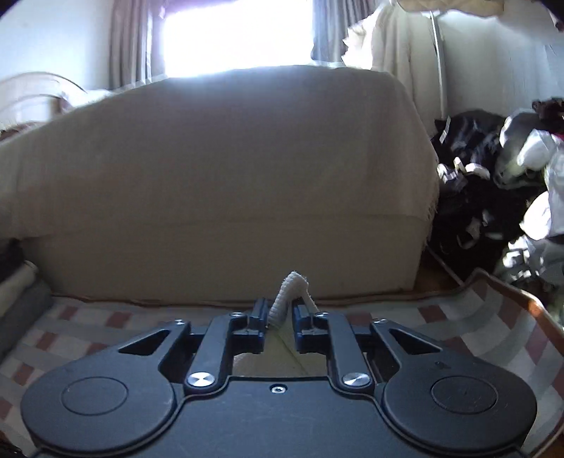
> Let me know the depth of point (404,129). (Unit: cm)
50.5 centimetres
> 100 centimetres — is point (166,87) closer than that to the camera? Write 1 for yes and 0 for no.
1
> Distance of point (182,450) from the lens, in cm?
3.4 centimetres
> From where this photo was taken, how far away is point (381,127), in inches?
20.3 inches
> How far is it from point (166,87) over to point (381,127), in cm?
48.6 centimetres
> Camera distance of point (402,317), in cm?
54.4 centimetres
